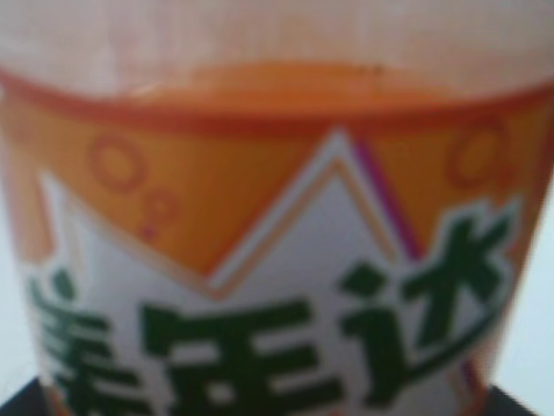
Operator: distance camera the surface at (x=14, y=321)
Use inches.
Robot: Roughly 9.7 inches
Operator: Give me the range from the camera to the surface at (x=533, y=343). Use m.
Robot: Roughly 0.236 meters
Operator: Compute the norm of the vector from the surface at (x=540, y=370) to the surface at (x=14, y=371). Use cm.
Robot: Roughly 20.2 centimeters
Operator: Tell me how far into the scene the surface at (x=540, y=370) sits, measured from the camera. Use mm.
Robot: Roughly 224 millimeters
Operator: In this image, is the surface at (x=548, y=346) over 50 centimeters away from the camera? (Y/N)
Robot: N
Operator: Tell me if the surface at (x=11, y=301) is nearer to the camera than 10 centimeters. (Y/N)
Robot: N
